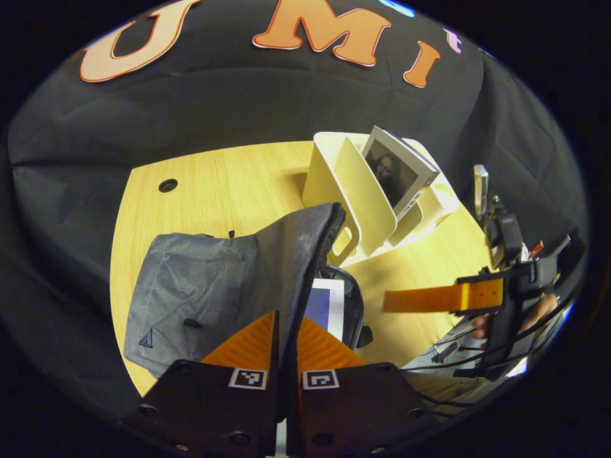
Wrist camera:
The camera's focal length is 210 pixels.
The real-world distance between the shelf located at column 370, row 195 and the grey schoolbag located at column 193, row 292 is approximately 391 mm.
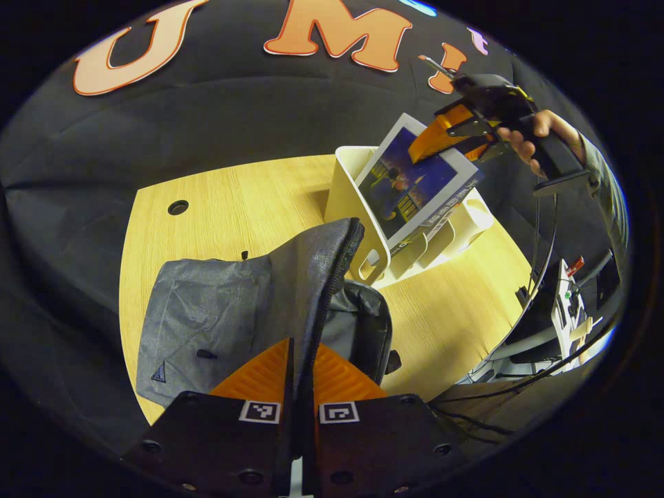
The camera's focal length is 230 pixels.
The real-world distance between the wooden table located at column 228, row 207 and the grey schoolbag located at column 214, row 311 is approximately 312 mm.
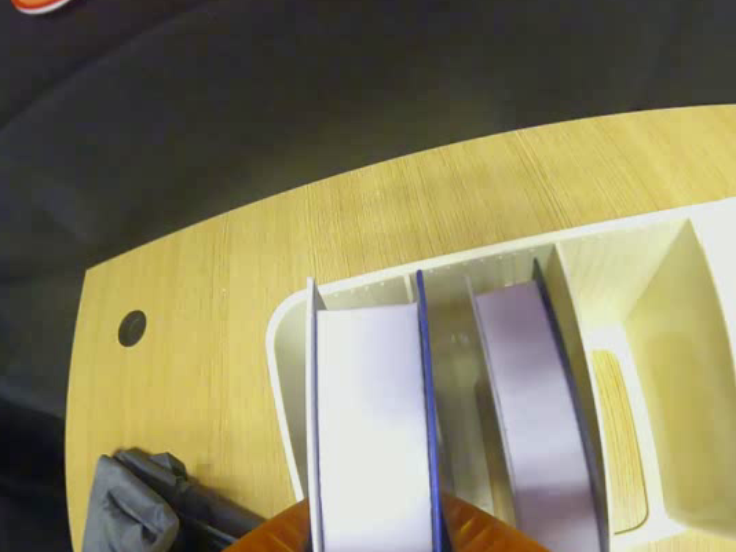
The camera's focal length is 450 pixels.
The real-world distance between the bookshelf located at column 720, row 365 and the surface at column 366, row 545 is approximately 211 mm.
